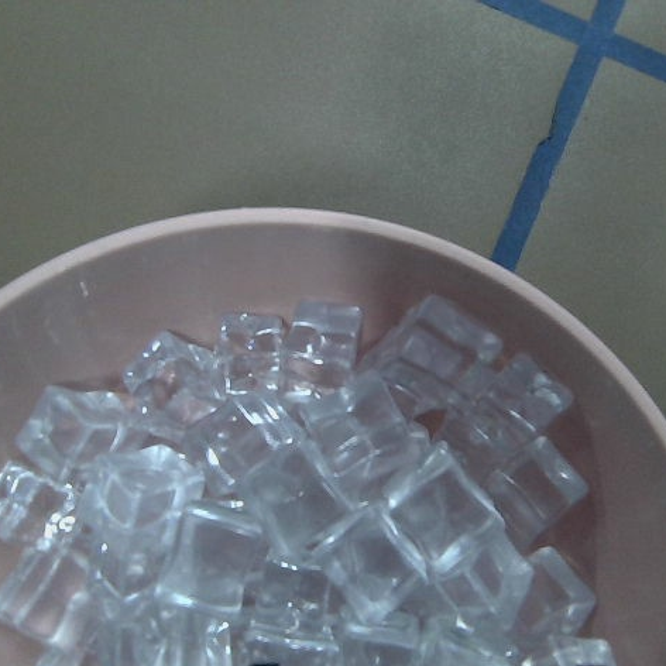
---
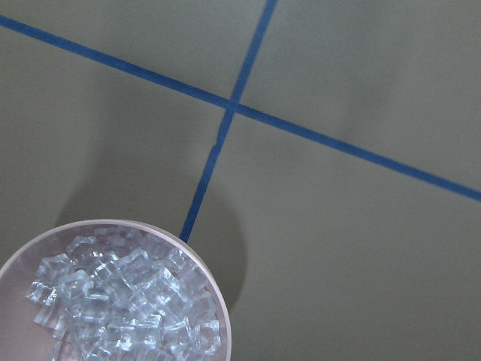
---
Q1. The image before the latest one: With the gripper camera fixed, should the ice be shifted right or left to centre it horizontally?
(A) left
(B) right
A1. B

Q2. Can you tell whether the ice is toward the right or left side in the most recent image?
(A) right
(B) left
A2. B

